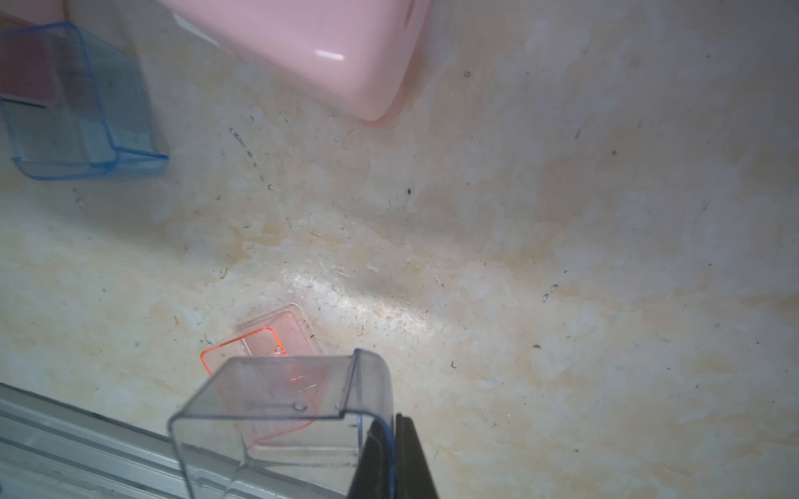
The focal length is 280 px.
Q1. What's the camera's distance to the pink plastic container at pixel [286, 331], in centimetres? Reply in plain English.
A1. Maybe 17.9 centimetres.

